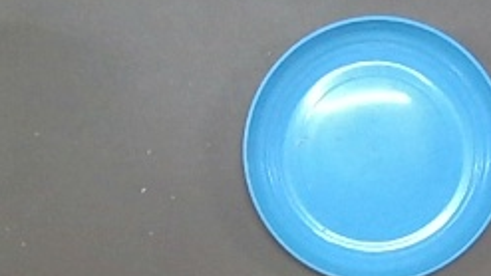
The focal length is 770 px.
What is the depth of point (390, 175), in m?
0.59
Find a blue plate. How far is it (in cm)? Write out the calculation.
Position in the image: (376, 126)
Opposite edges: (282, 244), (471, 56)
Span in pixels = √((471 - 282)² + (244 - 56)²) = 267 px
Physical span ≈ 19.9 cm
Distance = focal length × physical span / span in pixels = 770 × 19.9 / 267 = 57.4 cm
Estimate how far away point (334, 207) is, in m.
0.59
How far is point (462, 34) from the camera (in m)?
0.59
